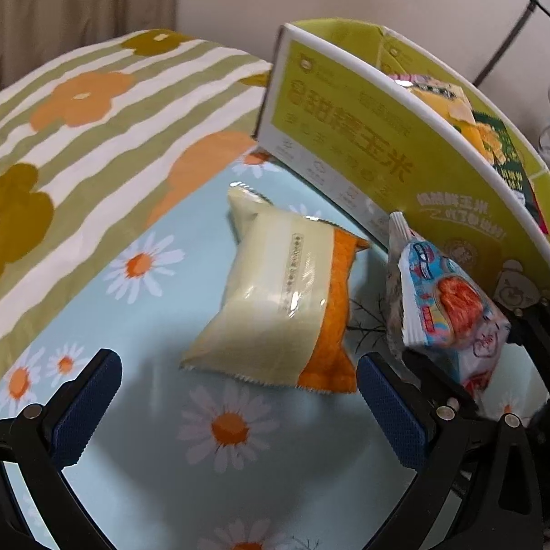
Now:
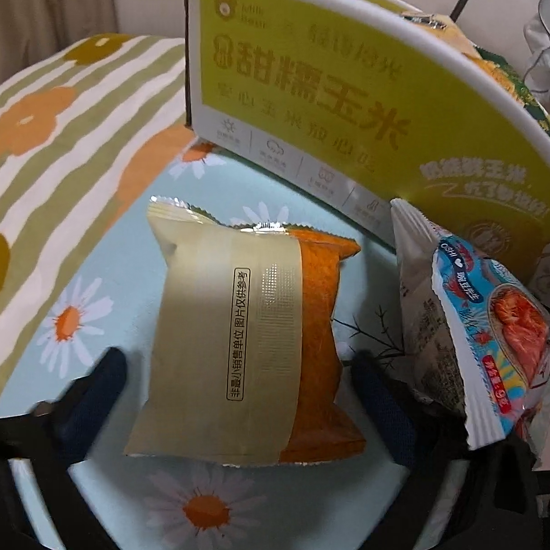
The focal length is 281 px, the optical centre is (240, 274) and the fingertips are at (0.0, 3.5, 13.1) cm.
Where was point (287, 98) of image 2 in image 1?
[335, 135]
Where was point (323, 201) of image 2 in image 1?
[346, 211]
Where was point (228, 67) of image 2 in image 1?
[298, 104]
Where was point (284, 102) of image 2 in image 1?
[332, 137]
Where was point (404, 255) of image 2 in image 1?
[391, 250]
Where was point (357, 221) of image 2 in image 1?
[369, 230]
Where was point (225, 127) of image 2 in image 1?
[284, 145]
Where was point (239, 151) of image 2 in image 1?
[290, 164]
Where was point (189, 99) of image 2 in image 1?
[261, 118]
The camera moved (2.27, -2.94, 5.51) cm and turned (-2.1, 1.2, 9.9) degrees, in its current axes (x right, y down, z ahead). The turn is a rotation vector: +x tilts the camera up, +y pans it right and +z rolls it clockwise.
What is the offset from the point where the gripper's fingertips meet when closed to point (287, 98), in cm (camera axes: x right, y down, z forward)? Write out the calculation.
Match in image 1: (335, 135)
Lens distortion: too large to triangulate
Depth ≈ 11.6 cm
Right of the camera ≈ 2.3 cm
Down from the camera ≈ -8.6 cm
Offset = (right, down, depth) - fingertips = (2.3, -8.6, 11.6) - (0.0, 3.5, 13.1) = (2.3, -12.1, -1.5) cm
If I closed now, would that point be between the fingertips? no
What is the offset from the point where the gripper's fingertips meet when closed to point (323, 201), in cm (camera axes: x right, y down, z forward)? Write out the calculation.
Match in image 1: (346, 211)
Lens distortion: too large to triangulate
Depth ≈ 16.5 cm
Right of the camera ≈ 5.2 cm
Down from the camera ≈ -4.5 cm
Offset = (right, down, depth) - fingertips = (5.2, -4.5, 16.5) - (0.0, 3.5, 13.1) = (5.2, -8.0, 3.4) cm
If I closed now, would that point be between the fingertips? no
